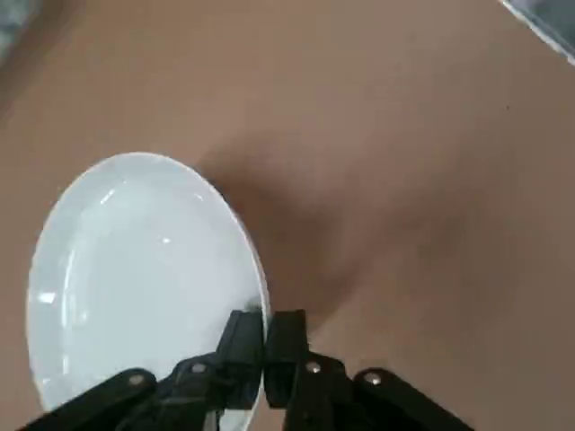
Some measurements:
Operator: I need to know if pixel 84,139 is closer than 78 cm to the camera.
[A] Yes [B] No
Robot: A
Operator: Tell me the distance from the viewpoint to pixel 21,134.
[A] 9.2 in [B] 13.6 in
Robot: B
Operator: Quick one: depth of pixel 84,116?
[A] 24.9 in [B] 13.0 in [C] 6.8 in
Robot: B
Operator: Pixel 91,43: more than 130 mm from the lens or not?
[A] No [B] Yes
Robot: B
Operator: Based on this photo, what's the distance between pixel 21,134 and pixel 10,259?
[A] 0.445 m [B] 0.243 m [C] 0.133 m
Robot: C
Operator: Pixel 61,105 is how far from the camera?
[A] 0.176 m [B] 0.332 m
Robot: B
